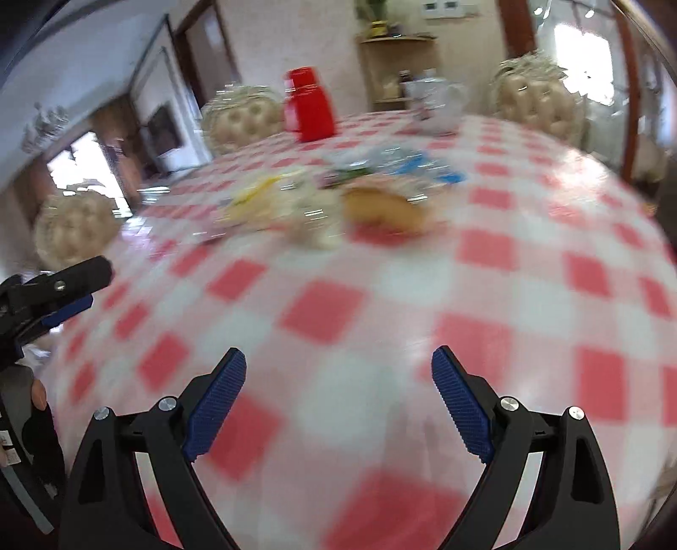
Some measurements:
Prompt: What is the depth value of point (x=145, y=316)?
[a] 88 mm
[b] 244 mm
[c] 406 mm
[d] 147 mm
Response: b

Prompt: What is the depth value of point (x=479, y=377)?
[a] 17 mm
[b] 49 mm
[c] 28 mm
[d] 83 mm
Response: d

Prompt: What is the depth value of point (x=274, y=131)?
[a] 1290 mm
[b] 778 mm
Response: a

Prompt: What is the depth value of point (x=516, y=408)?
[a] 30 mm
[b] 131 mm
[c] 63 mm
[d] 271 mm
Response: c

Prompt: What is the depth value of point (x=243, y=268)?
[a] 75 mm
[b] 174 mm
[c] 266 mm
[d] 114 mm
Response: c

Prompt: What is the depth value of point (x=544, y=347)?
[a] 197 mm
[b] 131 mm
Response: b

